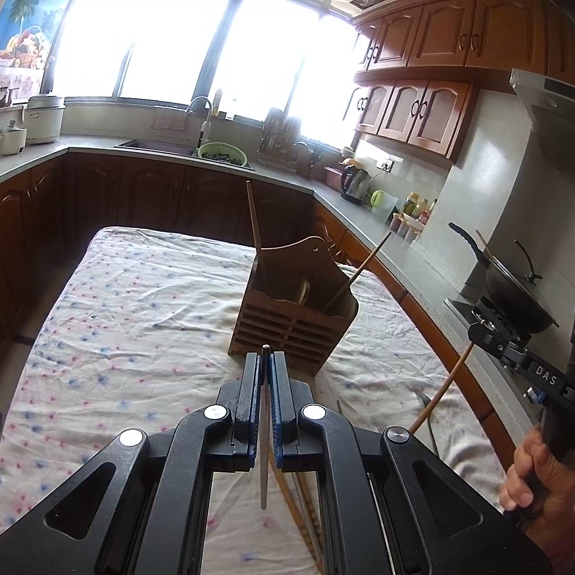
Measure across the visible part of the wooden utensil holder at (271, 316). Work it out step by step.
True size ≈ 14.5 cm
Opposite edges: (246, 287), (354, 318)
Size in the image = sqrt((354 - 246)^2 + (318 - 287)^2) = 112 px
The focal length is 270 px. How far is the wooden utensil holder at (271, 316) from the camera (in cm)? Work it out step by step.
Distance = focal length * true size / size in the image = 270 * 14.5 / 112 = 35.0 cm
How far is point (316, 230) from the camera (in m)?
1.386
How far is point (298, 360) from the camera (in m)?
0.388
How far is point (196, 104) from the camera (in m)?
1.520
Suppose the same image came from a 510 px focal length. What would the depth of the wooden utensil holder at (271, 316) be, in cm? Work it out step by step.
Distance = focal length * true size / size in the image = 510 * 14.5 / 112 = 66.0 cm
